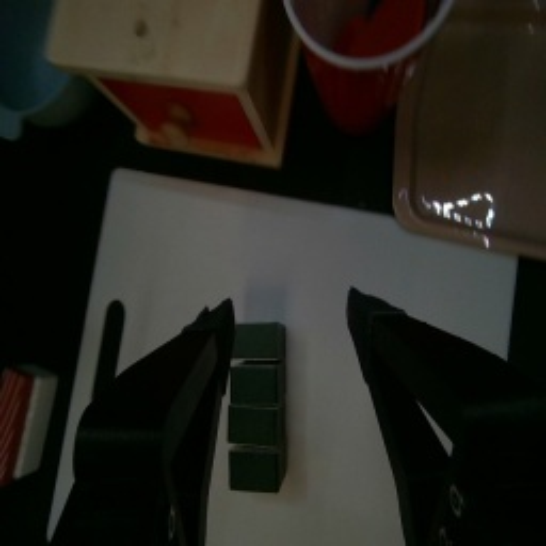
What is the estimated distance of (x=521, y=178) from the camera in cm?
25.7

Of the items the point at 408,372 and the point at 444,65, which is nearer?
the point at 408,372

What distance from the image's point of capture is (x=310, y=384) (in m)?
0.28

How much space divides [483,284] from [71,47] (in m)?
0.33

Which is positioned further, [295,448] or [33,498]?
[33,498]

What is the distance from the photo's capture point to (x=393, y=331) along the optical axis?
0.337ft

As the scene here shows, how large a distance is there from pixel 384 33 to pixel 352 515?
0.26m

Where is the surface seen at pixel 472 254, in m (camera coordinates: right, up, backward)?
(0.154, 0.011, -0.259)

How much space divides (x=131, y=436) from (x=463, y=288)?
25.8 cm

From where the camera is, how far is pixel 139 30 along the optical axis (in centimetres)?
21.9

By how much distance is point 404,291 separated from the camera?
0.877 ft

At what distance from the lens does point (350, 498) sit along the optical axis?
258mm

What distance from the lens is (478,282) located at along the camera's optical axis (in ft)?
0.84

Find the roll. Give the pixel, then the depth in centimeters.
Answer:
(261, 406), 23.5 centimeters

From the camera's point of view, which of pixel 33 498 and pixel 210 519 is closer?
pixel 210 519

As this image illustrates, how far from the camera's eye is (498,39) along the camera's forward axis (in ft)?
0.89

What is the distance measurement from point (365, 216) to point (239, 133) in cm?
11.8

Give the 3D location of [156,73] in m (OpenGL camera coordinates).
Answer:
(-0.076, 0.096, -0.213)
